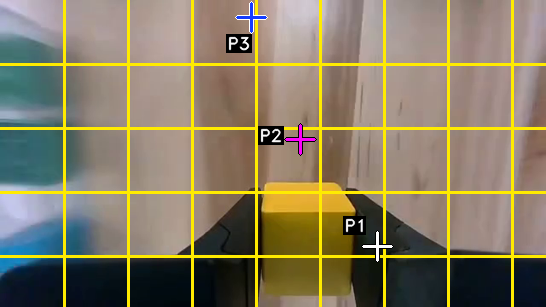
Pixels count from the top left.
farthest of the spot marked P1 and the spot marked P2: spot marked P2
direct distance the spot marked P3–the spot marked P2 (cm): 7
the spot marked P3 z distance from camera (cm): 14
